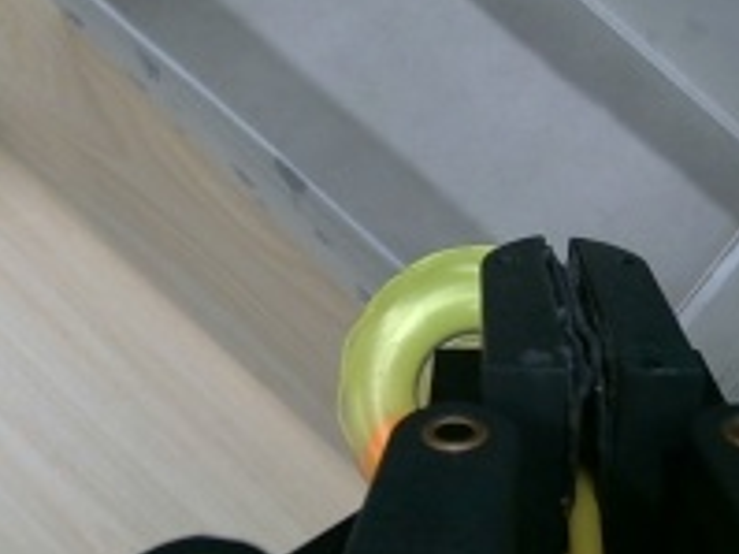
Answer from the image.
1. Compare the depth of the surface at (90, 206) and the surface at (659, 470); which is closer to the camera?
the surface at (659, 470)
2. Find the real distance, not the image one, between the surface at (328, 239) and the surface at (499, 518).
about 33.1 cm
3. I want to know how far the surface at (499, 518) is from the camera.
about 6.3 cm
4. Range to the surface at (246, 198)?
about 55.1 cm
